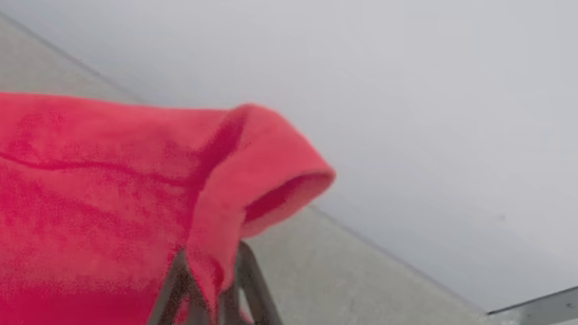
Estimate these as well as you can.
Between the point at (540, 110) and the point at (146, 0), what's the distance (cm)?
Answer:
31.1
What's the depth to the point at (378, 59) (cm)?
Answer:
41.1
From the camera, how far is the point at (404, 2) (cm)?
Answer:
36.5
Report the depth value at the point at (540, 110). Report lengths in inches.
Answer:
15.7
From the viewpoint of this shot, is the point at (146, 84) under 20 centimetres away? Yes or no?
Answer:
no
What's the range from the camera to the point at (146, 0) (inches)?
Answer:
16.6
